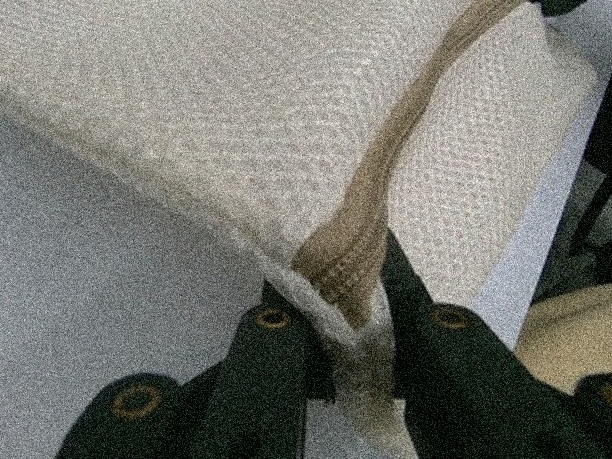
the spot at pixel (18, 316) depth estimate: 4.3 inches
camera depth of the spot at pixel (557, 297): 10.4 inches
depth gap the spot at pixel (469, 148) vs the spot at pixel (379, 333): 3.2 inches
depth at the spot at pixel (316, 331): 3.0 inches
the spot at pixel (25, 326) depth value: 4.3 inches
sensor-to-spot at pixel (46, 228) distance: 4.8 inches
